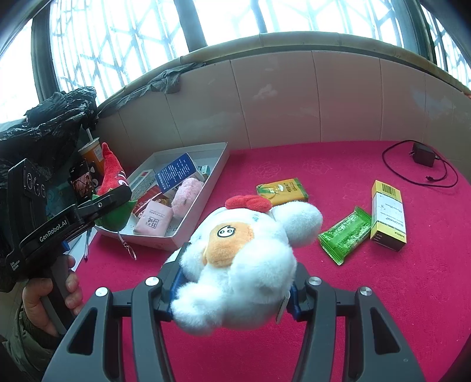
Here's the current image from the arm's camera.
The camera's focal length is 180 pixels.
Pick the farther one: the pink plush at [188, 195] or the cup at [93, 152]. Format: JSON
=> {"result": "cup"}
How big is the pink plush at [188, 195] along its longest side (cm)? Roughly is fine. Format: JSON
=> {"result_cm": 8}
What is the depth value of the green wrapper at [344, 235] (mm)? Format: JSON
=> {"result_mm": 205}
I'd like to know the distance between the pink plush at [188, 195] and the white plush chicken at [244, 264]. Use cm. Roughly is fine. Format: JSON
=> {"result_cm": 24}
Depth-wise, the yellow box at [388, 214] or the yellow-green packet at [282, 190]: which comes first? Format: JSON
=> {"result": "yellow box"}
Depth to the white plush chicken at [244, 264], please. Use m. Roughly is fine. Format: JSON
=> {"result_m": 0.07}
